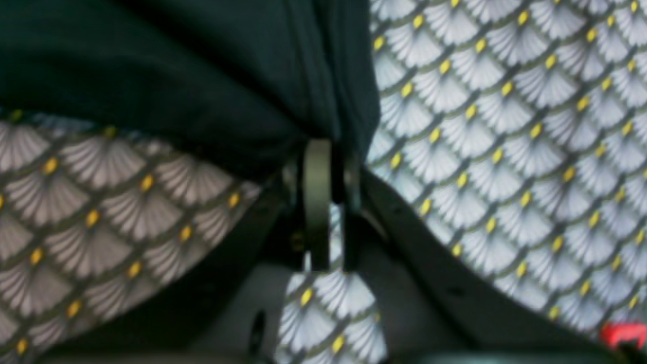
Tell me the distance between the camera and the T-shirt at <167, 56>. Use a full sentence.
From the viewpoint of this photo, the T-shirt at <167, 56> is 12.8 centimetres away.
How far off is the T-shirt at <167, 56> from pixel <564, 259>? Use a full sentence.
The 3D distance between pixel <564, 259> and the T-shirt at <167, 56> comes to 22.5 centimetres.
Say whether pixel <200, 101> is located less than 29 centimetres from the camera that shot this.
Yes
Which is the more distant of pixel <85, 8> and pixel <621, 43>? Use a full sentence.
As for pixel <85, 8> and pixel <621, 43>, the farther away is pixel <621, 43>.
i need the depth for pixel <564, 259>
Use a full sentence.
Pixel <564, 259> sits 16.9 centimetres from the camera.
